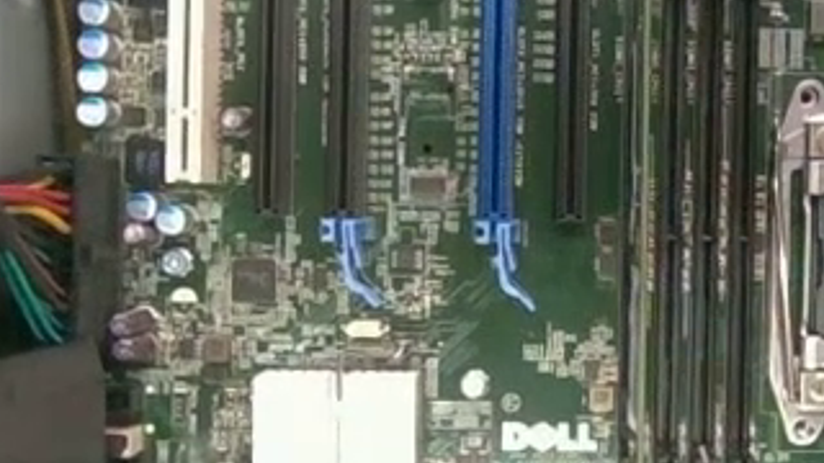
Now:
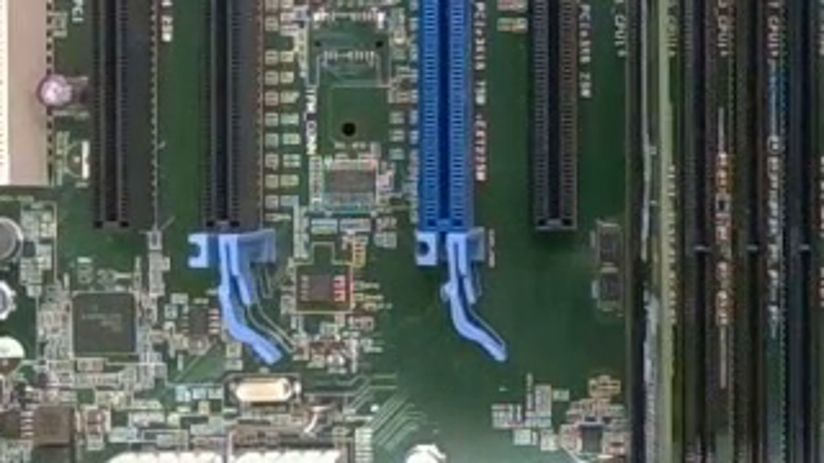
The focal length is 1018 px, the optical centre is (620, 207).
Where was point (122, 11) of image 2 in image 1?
[276, 64]
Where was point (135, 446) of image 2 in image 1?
[273, 366]
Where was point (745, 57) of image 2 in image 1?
[705, 105]
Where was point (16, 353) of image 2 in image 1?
[192, 299]
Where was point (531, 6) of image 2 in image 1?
[557, 65]
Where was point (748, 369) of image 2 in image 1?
[702, 322]
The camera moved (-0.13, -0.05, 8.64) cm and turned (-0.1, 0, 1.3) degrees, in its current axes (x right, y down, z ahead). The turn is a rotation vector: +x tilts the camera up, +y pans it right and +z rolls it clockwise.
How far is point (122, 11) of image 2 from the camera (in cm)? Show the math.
Match in image 1: (276, 64)
Lens distortion: small
Without the rotation = (276, 64) rotated by (0.1, 0, -1.3) degrees = (273, 70)
Parallax in x = 273 - 122 = 151 px
Pixels from centre = 273 - 620 = -347 px
Depth = (focal length · move right - pixels from centre · move ahead) / parallax = (1018 · (-0.13) - (-347) · 8.64) / 151 = (-132.34 - (-2998.08)) / 151 = 2865.74 / 151 = 19.0 cm
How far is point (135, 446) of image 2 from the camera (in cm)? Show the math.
Match in image 1: (273, 366)
Lens distortion: small
Without the rotation = (273, 366) rotated by (0.1, 0, -1.3) degrees = (277, 372)
Parallax in x = 277 - 135 = 142 px
Pixels from centre = 277 - 620 = -343 px
Depth = (focal length · move right - pixels from centre · move ahead) / parallax = (1018 · (-0.13) - (-343) · 8.64) / 142 = (-132.34 - (-2963.52)) / 142 = 2831.18 / 142 = 19.9 cm
